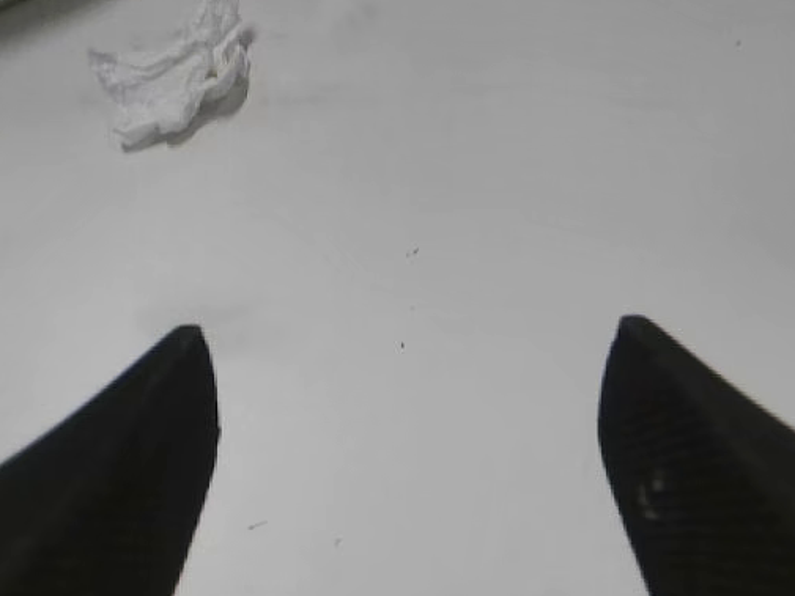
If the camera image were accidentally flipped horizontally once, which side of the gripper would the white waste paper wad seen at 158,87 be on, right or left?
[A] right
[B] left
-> [A] right
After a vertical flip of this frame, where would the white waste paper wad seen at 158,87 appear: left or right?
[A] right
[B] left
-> [B] left
